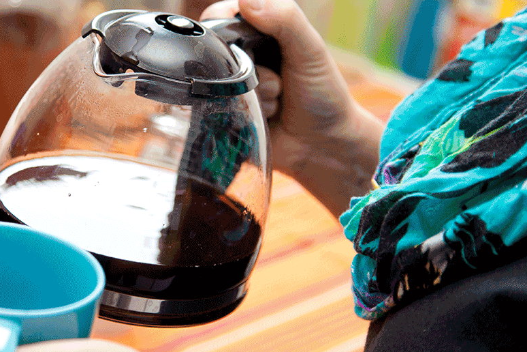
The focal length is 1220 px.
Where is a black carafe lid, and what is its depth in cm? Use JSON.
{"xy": [171, 54], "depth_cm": 61.1}
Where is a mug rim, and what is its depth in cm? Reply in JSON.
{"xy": [4, 310], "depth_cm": 47.9}
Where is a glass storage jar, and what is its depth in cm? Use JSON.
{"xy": [22, 3], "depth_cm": 110.8}
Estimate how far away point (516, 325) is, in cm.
56.6
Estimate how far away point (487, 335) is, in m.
0.573
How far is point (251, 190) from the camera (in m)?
0.709
